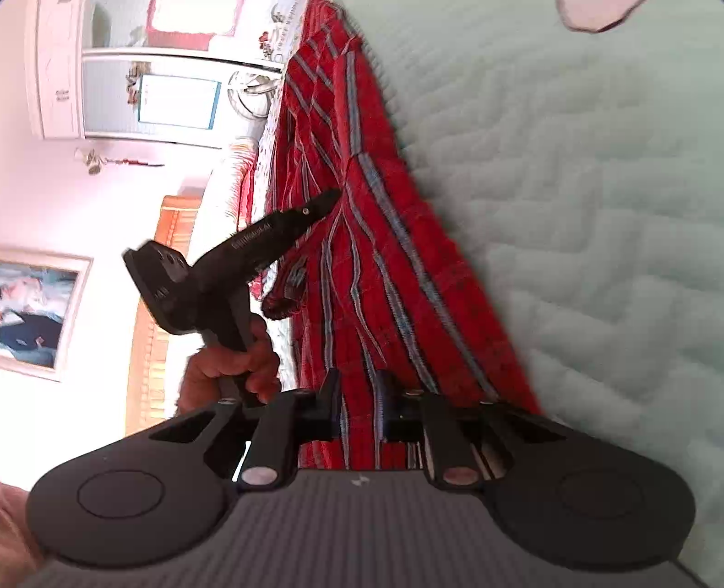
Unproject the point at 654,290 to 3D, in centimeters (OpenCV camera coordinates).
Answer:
(7.2, -0.1, 6.1)

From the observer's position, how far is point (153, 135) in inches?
78.91

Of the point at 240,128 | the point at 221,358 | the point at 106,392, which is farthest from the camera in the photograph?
the point at 240,128

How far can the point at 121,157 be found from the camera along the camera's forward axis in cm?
196.7

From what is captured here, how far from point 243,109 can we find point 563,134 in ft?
8.174

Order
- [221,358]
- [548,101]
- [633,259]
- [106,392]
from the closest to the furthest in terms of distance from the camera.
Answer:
[633,259], [548,101], [221,358], [106,392]

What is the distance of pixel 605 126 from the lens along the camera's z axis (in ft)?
0.236

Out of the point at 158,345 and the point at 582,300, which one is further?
the point at 158,345

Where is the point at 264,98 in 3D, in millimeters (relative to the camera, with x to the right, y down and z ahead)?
(-671, -1355, 2001)

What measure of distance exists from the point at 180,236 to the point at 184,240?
43 millimetres

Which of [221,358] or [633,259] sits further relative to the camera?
[221,358]

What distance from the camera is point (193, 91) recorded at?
1807 mm

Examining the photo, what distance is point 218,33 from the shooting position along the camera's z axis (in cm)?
149.1

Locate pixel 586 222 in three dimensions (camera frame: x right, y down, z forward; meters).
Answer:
(0.066, -0.022, 0.083)

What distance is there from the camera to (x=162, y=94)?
1.745 m

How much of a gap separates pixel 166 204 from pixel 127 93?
3.321 ft

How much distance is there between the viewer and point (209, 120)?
80.80 inches

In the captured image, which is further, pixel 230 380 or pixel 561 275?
pixel 230 380

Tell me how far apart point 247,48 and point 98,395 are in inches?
85.10

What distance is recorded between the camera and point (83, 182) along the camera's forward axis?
5.654 feet

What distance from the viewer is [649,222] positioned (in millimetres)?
62

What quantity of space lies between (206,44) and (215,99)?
17.43 inches

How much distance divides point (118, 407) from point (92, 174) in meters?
1.704
